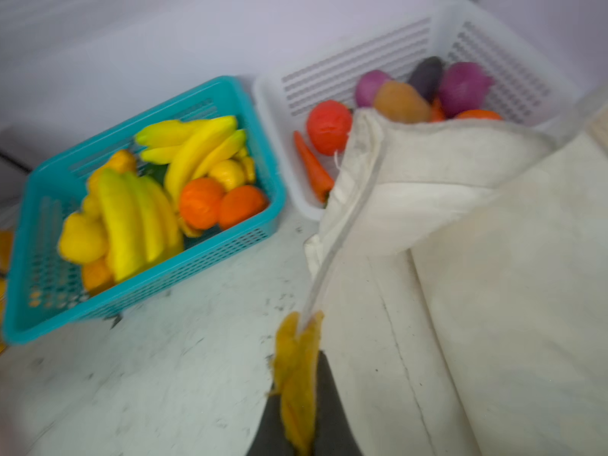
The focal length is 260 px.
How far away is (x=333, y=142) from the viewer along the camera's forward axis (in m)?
0.377

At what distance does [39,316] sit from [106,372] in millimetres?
108

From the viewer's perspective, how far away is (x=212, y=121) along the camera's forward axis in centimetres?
35.4

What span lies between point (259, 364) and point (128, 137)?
1.237ft

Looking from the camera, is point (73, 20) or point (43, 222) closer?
point (73, 20)

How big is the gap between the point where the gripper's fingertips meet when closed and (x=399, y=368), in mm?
235

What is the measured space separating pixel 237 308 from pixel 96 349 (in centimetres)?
21.4

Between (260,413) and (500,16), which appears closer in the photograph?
(260,413)

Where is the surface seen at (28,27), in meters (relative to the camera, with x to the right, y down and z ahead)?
(-0.362, -0.246, 0.323)

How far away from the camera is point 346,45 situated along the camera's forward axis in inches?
15.36

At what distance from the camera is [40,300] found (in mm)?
318

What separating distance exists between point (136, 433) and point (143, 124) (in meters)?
0.398

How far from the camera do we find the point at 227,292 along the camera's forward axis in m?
0.369

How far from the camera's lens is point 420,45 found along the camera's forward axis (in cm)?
42.1

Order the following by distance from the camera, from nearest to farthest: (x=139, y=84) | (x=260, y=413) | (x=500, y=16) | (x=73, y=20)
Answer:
(x=260, y=413)
(x=73, y=20)
(x=500, y=16)
(x=139, y=84)

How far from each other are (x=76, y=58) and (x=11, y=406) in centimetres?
46.9

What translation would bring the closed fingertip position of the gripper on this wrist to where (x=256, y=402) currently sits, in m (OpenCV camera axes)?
(-0.054, 0.146, 0.214)

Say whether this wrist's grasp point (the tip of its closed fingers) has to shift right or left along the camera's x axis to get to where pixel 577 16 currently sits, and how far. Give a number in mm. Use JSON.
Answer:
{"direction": "right", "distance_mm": 297}

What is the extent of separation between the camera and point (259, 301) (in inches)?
14.04

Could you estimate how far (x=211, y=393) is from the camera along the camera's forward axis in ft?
1.051

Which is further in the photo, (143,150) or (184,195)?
(143,150)

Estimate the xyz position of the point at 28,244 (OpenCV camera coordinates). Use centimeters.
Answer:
(-36.7, 2.1, 33.5)

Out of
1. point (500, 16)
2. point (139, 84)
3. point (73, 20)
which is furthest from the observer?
point (139, 84)

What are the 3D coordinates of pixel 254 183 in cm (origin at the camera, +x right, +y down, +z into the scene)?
(-7.9, -6.6, 40.1)

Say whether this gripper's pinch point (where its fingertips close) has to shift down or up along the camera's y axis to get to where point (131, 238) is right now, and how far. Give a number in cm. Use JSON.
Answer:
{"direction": "up", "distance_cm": 3.6}

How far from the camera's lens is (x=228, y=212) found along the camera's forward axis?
1.108 ft

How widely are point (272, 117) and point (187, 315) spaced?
11.34 inches
